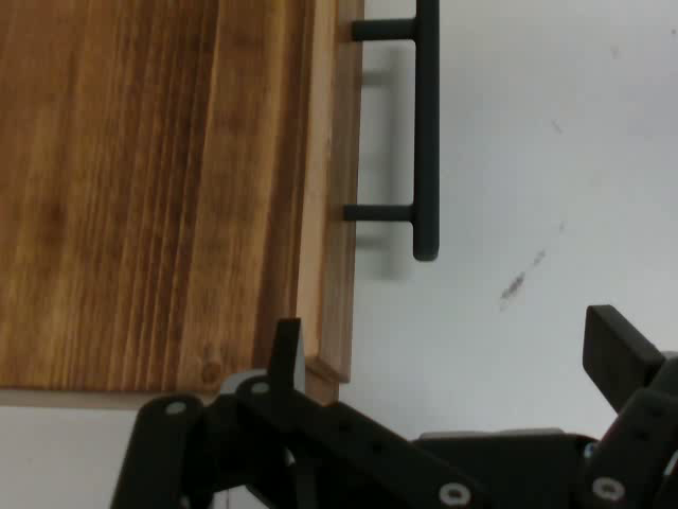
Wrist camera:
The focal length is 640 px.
In camera coordinates, the point at (x=163, y=47) has a depth of 338 millimetres.
The estimated distance from the point at (x=646, y=107) to the point at (x=90, y=165) is 347 millimetres.
The point at (x=307, y=178) sits 309 millimetres from the camera.
The straight-line distance between the point at (x=105, y=274) and the point at (x=163, y=47) is 124 millimetres.
As for the point at (x=646, y=107) and the point at (x=10, y=22), the farther away is the point at (x=646, y=107).
